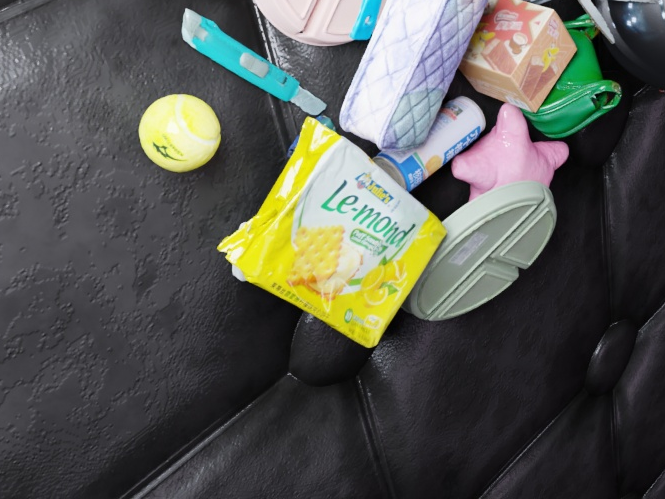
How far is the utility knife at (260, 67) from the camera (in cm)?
83.9
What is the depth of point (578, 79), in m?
1.05
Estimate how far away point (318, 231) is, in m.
0.88
